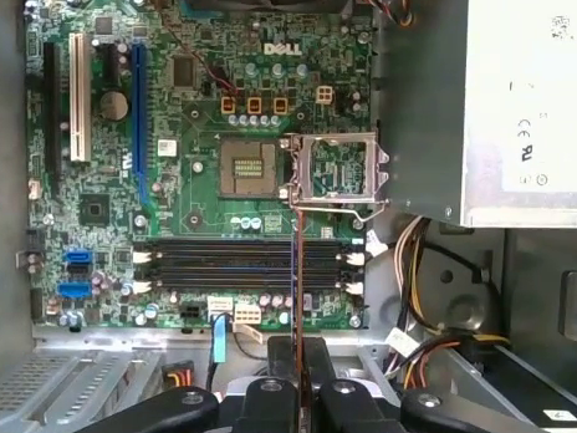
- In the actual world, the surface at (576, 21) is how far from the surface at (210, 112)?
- roughly 22.2 centimeters
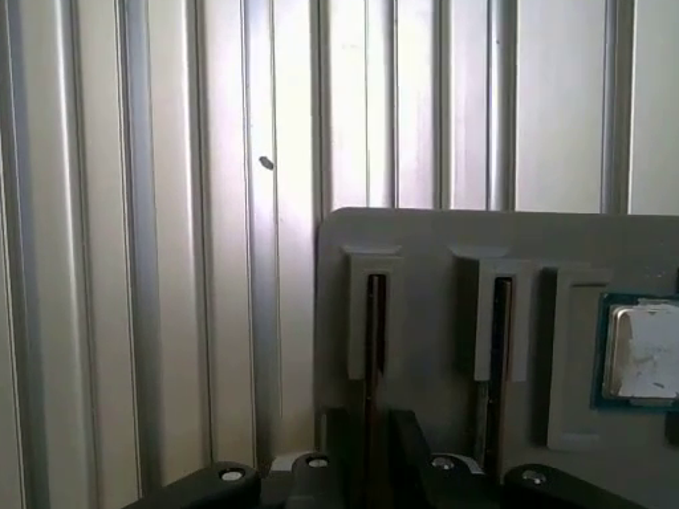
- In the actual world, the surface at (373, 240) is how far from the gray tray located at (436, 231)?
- roughly 2.0 centimeters
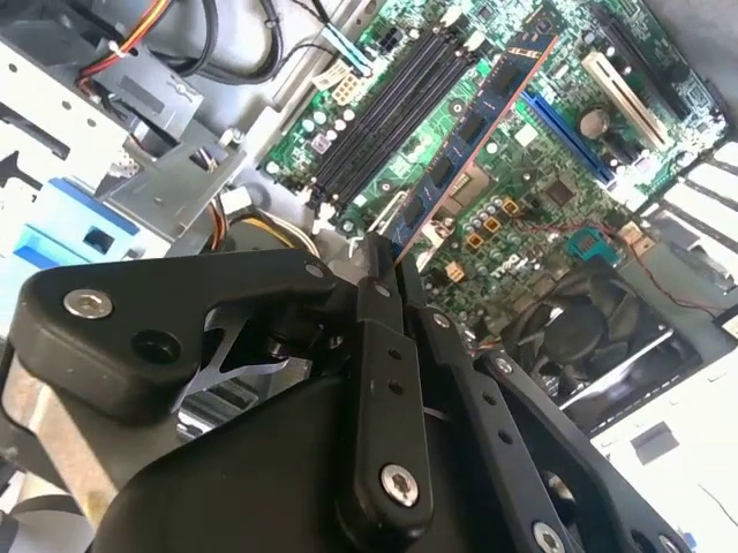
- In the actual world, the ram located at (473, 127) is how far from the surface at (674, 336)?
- roughly 19.4 centimeters
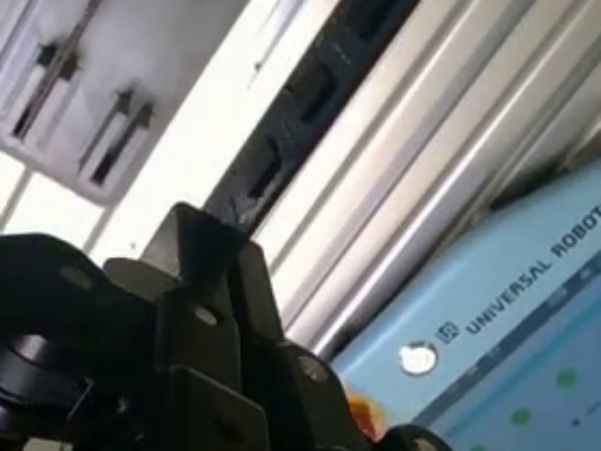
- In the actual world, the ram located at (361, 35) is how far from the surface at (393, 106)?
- roughly 23.1 centimeters
